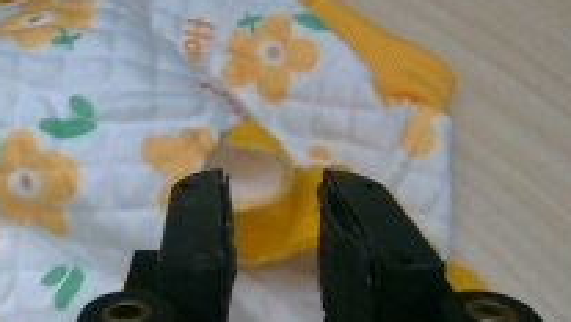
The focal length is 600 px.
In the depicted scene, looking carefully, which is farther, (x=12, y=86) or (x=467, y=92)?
(x=467, y=92)

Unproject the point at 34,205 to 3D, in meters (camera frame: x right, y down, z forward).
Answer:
(-0.064, 0.011, 0.147)

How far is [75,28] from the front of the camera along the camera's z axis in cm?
16.0

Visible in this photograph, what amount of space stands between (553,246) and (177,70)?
0.12 m

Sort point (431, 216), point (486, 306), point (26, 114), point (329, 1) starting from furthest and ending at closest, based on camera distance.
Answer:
point (329, 1), point (431, 216), point (26, 114), point (486, 306)

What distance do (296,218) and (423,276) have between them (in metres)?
0.09

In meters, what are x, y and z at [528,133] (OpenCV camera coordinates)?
(0.079, -0.009, 0.208)

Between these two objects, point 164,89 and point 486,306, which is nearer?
point 486,306

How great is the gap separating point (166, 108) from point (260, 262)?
4.9 cm

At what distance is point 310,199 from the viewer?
6.42 inches

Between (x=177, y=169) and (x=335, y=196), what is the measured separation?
0.06 m

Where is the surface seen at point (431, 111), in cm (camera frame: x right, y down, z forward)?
(4.3, -1.5, 18.8)

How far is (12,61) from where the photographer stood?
0.503 ft

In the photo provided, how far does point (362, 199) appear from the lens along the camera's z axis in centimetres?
9.2

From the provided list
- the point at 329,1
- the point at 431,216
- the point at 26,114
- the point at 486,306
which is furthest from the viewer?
the point at 329,1

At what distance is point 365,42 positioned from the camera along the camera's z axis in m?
0.20

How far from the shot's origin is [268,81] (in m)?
0.19

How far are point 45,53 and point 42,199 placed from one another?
0.130 ft

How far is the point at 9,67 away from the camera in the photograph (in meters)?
0.15

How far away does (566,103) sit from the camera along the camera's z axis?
21.5 cm

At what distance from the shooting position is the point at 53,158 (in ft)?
0.47

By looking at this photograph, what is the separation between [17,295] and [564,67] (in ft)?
0.64

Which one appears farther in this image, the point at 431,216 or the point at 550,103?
the point at 550,103
